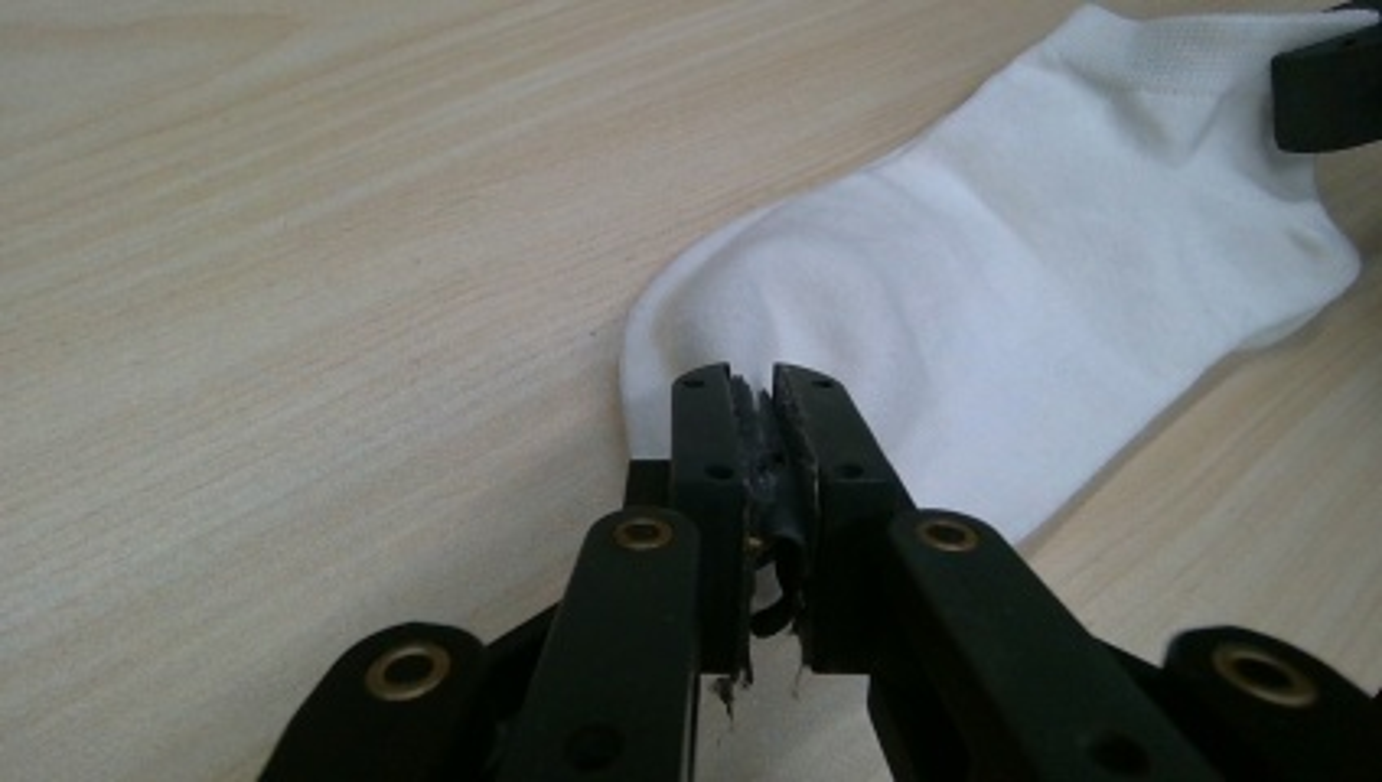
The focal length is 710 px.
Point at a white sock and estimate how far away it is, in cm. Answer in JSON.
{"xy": [1025, 275], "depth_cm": 15.0}
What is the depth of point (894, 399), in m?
0.12
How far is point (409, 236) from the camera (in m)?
0.14
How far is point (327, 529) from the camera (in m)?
0.11
